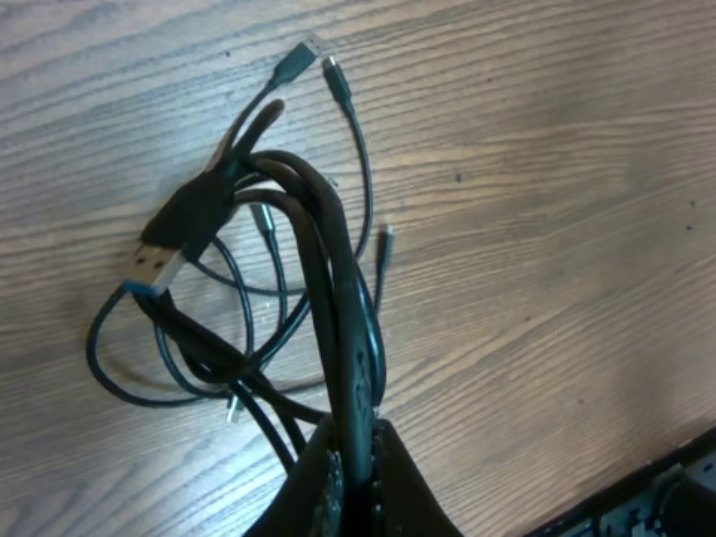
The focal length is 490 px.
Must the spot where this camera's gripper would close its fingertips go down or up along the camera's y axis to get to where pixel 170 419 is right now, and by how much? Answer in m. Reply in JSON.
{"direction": "down", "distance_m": 0.068}

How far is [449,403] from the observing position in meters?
0.41

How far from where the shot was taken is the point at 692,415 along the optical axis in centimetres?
53.2

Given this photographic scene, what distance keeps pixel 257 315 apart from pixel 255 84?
157 mm

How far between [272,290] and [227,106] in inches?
4.97

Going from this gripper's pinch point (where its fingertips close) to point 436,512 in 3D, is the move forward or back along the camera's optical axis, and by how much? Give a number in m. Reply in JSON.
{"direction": "back", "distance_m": 0.036}

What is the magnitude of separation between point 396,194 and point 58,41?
234mm

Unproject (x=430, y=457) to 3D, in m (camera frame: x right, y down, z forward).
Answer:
(0.061, 0.159, 0.406)

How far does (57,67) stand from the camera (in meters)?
0.28

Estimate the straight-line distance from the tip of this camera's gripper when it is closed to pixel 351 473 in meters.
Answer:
0.02

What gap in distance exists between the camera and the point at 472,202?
39.6 centimetres

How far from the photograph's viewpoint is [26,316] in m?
0.29

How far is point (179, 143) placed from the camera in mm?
310

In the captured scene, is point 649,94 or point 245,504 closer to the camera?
point 245,504

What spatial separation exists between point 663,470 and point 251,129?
52.4 cm

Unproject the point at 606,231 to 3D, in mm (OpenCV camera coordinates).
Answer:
(235, -35, 454)

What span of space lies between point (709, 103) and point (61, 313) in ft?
2.00

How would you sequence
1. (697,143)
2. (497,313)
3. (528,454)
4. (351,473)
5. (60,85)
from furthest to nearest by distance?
(697,143)
(528,454)
(497,313)
(60,85)
(351,473)

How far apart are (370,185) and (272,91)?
0.10m

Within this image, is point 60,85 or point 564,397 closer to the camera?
point 60,85

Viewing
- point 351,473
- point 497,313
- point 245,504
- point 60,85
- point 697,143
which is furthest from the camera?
point 697,143

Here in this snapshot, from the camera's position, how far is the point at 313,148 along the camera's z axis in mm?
343

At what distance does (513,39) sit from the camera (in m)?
0.40

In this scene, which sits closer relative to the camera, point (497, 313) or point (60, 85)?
point (60, 85)

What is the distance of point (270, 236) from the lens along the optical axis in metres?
0.34

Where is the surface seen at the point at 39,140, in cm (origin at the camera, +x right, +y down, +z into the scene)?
(-18.5, -7.4, 28.2)

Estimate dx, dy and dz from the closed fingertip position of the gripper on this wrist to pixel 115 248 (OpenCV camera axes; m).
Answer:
(-0.151, -0.046, 0.208)
